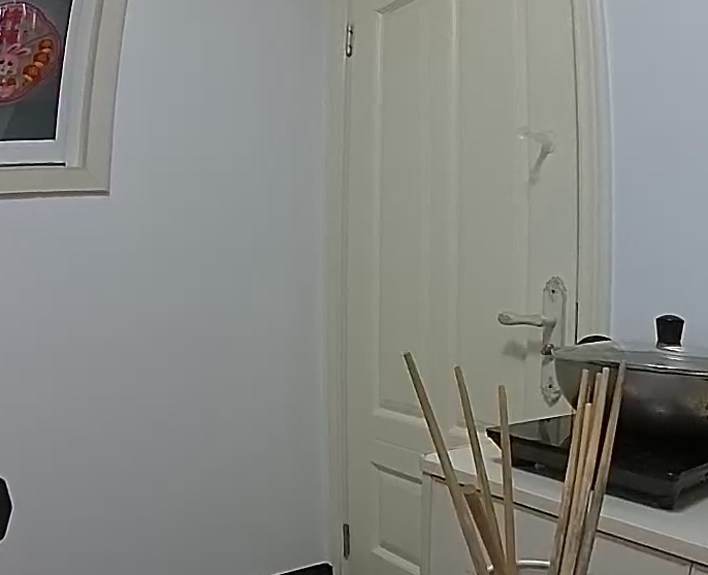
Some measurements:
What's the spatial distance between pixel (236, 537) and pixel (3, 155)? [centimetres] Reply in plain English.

130cm or so.

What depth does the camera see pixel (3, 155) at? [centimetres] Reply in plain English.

It's about 154cm away.

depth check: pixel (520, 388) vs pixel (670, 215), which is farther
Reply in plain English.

I think pixel (520, 388).

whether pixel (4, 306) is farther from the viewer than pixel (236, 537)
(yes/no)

No.

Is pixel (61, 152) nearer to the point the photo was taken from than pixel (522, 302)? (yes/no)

No.

